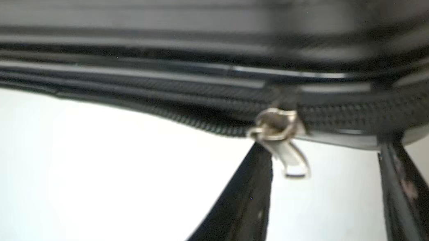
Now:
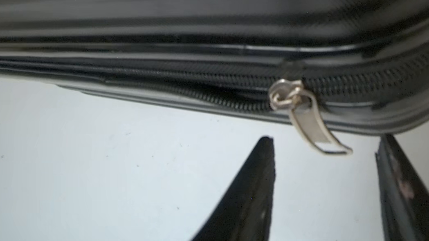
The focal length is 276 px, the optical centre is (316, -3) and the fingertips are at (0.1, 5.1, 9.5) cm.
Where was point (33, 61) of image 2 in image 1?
out of view
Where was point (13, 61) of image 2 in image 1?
out of view
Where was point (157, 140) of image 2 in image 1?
[125, 146]
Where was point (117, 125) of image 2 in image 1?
[77, 129]
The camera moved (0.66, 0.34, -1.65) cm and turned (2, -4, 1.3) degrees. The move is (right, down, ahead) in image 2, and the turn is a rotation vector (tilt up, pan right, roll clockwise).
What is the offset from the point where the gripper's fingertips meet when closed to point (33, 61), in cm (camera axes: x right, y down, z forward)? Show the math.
In image 1: out of view, so can't triangulate
Estimated depth: about 14.5 cm
Right of the camera: about -15.0 cm
Down from the camera: about 3.2 cm
Offset = (right, down, depth) - fingertips = (-15.0, 3.2, 14.5) - (0.1, 5.1, 9.5) = (-15.1, -1.9, 5.0) cm
Would the fingertips close on that exact spot? no
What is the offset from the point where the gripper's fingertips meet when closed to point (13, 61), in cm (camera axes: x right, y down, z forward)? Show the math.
In image 1: out of view, so can't triangulate
Estimated depth: about 15.9 cm
Right of the camera: about -17.6 cm
Down from the camera: about 3.5 cm
Offset = (right, down, depth) - fingertips = (-17.6, 3.5, 15.9) - (0.1, 5.1, 9.5) = (-17.7, -1.6, 6.4) cm
Would the fingertips close on that exact spot? no
